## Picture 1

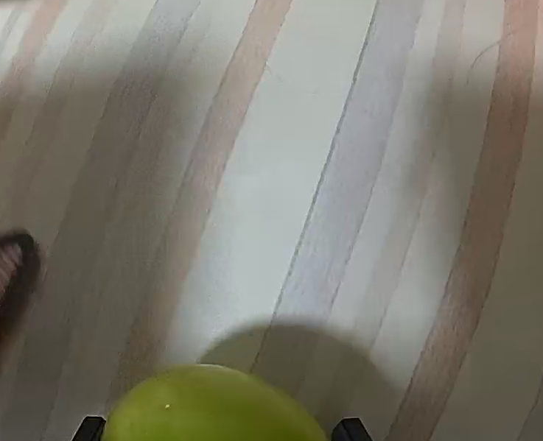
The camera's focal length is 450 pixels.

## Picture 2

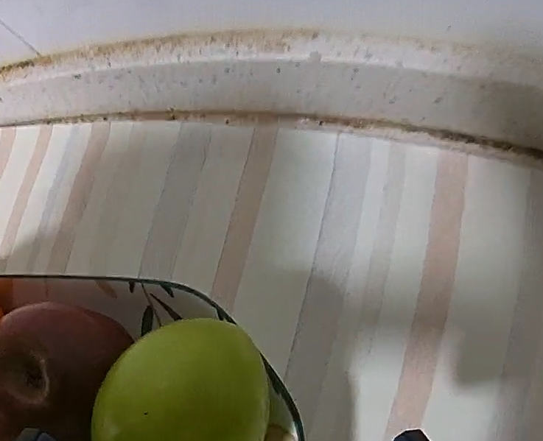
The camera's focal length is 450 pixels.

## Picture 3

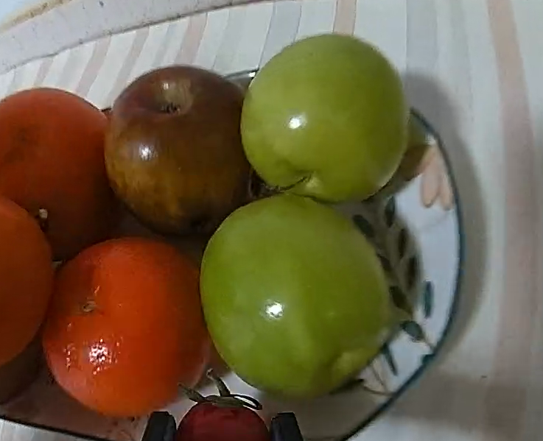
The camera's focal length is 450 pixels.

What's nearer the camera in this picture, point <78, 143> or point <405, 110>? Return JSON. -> {"value": "point <405, 110>"}
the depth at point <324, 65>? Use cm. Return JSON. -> {"value_cm": 12.9}
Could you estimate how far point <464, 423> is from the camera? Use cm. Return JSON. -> {"value_cm": 13.2}
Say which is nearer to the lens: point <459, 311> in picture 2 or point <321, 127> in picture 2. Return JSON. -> {"value": "point <459, 311> in picture 2"}
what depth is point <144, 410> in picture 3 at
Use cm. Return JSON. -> {"value_cm": 13.5}
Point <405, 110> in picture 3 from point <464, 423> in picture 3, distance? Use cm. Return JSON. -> {"value_cm": 10.2}
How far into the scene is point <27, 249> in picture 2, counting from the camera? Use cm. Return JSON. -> {"value_cm": 22.2}
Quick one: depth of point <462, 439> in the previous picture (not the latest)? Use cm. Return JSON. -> {"value_cm": 14.3}
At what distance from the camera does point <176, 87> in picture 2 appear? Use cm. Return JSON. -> {"value_cm": 20.2}
